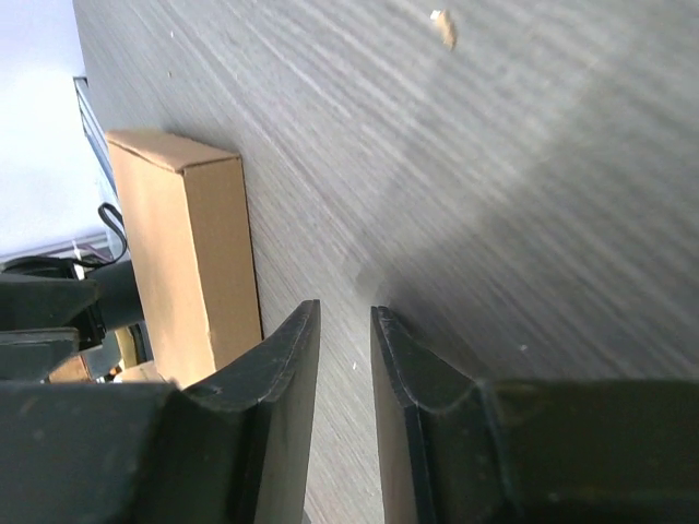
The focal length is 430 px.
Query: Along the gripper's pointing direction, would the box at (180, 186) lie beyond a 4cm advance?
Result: Yes.
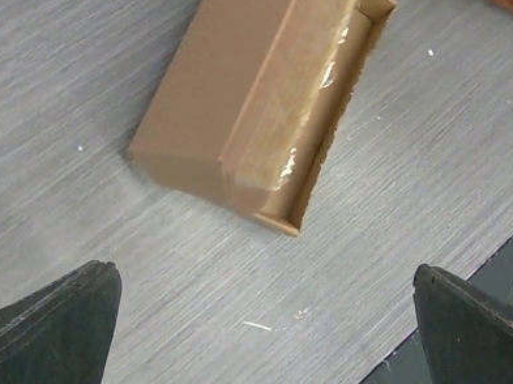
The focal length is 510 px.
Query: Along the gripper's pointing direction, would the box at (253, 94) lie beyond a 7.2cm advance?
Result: Yes.
